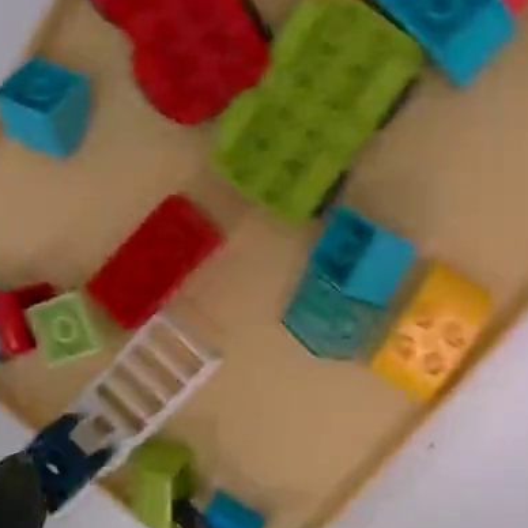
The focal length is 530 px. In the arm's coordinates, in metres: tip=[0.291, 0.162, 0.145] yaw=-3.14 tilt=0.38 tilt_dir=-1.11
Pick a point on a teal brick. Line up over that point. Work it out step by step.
Teal brick: pixel (351, 274)
Spot straight below the gripper: (358, 320)
Gap right in the picture ~ -0.001 m
Gap up in the picture ~ 0.024 m
Picture right, in the arm's axes = (cos(yaw), sin(yaw)) = (cos(-3.14), sin(-3.14)) = (-1.000, -0.002)
Picture up, in the arm's axes = (-sin(yaw), cos(yaw)) = (0.002, -1.000)
Move = gap right * picture right + gap up * picture up = -0.001 * (-1.000, -0.002) + 0.024 * (0.002, -1.000) = (0.001, -0.024) m
Target = tip + move = (0.291, 0.162) + (0.001, -0.024) = (0.292, 0.138) m
Length of the move = sqrt(0.001**2 + (-0.024)**2) = 0.024 m
Lined up to begin with (within 0.02 m)? 0.024 >= 0.02, so no
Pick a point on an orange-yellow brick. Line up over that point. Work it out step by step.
Orange-yellow brick: pixel (432, 332)
Spot straight below the gripper: (358, 320)
Gap right in the picture ~ 0.034 m
Gap up in the picture ~ -0.004 m
Picture right, in the arm's axes = (cos(yaw), sin(yaw)) = (cos(-3.14), sin(-3.14)) = (-1.000, -0.002)
Picture up, in the arm's axes = (-sin(yaw), cos(yaw)) = (0.002, -1.000)
Move = gap right * picture right + gap up * picture up = 0.034 * (-1.000, -0.002) + (-0.004) * (0.002, -1.000) = (-0.034, 0.004) m
Target = tip + move = (0.291, 0.162) + (-0.034, 0.004) = (0.257, 0.166) m
Length of the move = sqrt((-0.034)**2 + 0.004**2) = 0.034 m
Lined up to begin with (within 0.02 m)? 0.034 >= 0.02, so no
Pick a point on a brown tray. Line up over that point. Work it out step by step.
Brown tray: pixel (271, 418)
Spot straight below the gripper: (358, 320)
Gap right in the picture ~ -0.046 m
Gap up in the picture ~ -0.058 m
Picture right, in the arm's axes = (cos(yaw), sin(yaw)) = (cos(-3.14), sin(-3.14)) = (-1.000, -0.002)
Picture up, in the arm's axes = (-sin(yaw), cos(yaw)) = (0.002, -1.000)
Move = gap right * picture right + gap up * picture up = -0.046 * (-1.000, -0.002) + (-0.058) * (0.002, -1.000) = (0.046, 0.058) m
Target = tip + move = (0.291, 0.162) + (0.046, 0.058) = (0.337, 0.220) m
Length of the move = sqrt(0.046**2 + 0.058**2) = 0.074 m
Lined up to begin with (within 0.02 m)? 0.074 >= 0.02, so no
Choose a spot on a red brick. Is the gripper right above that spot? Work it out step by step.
Red brick: pixel (153, 260)
Spot straight below the gripper: (358, 320)
Gap right in the picture ~ -0.099 m
Gap up in the picture ~ 0.028 m
Picture right, in the arm's axes = (cos(yaw), sin(yaw)) = (cos(-3.14), sin(-3.14)) = (-1.000, -0.002)
Picture up, in the arm's axes = (-sin(yaw), cos(yaw)) = (0.002, -1.000)
Move = gap right * picture right + gap up * picture up = -0.099 * (-1.000, -0.002) + 0.028 * (0.002, -1.000) = (0.099, -0.028) m
Target = tip + move = (0.291, 0.162) + (0.099, -0.028) = (0.390, 0.134) m
Length of the move = sqrt(0.099**2 + (-0.028)**2) = 0.103 m
Lined up (within 0.02 m)? 0.103 >= 0.02, so no
